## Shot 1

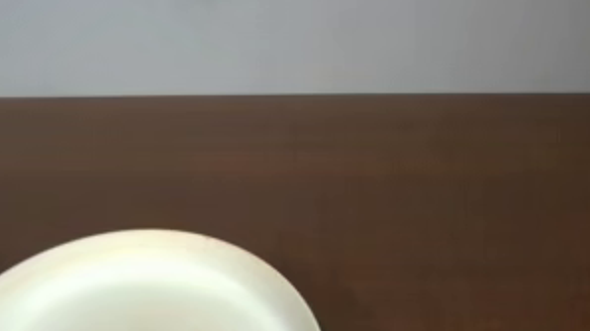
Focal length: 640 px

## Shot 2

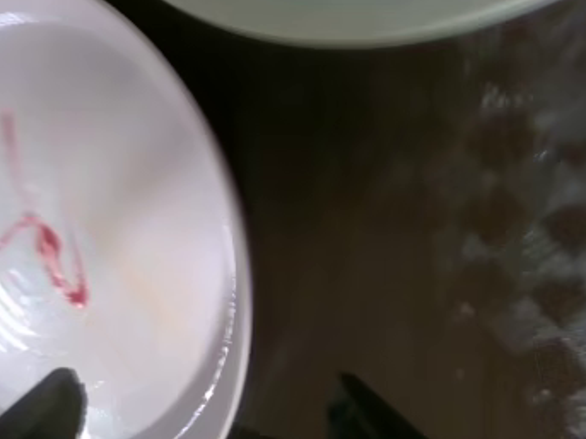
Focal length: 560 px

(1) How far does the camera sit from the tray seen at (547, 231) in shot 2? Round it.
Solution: It's roughly 5 in from the lens.
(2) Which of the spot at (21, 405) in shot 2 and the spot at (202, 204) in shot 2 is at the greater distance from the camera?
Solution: Probably the spot at (202, 204) in shot 2.
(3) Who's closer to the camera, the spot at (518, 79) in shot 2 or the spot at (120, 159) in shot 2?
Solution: The spot at (518, 79) in shot 2 is nearer.
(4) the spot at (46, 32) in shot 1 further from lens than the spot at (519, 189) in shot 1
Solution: yes
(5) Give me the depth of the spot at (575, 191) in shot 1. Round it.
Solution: About 19 in.
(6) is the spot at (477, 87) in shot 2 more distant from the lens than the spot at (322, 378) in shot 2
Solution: no
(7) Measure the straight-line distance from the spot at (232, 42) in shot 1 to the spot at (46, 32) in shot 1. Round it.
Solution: Around 7 in, point to point.
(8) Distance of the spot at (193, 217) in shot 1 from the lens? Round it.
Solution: Roughly 18 in from the viewpoint.
